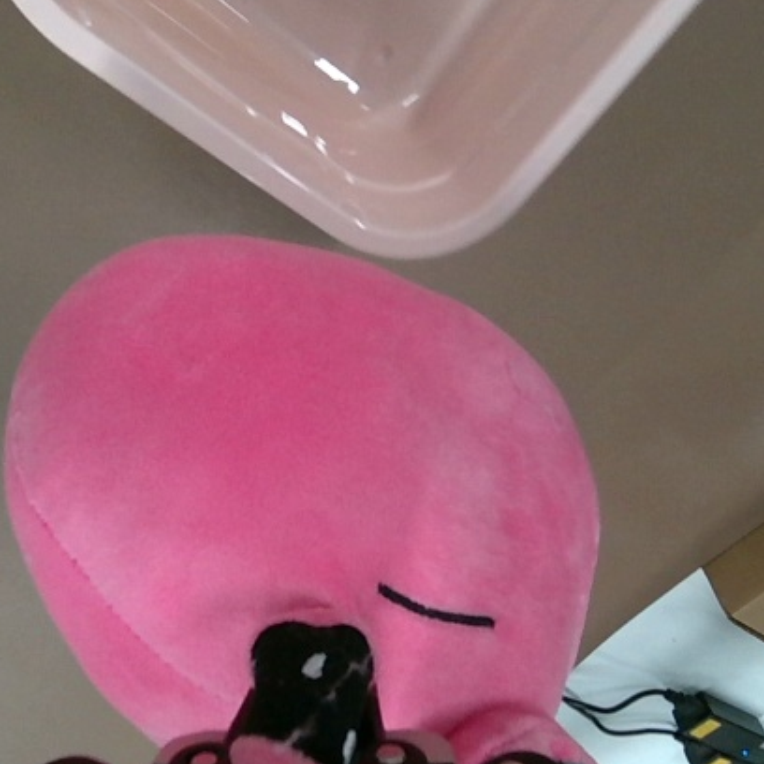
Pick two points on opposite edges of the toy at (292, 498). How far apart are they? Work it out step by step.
Actual size: about 15.1 cm
Endpoints: (7, 472), (598, 526)
Size in the image = sqrt((598 - 7)^2 + (526 - 472)^2) = 593 px
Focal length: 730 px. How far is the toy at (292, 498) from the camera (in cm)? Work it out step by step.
Depth = focal length * actual size / size in the image = 730 * 15.1 / 593 = 18.6 cm
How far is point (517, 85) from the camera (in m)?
0.36
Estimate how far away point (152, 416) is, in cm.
16.9
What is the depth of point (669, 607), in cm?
69.4
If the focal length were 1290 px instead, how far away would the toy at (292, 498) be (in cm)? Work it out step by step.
Depth = focal length * actual size / size in the image = 1290 * 15.1 / 593 = 32.8 cm
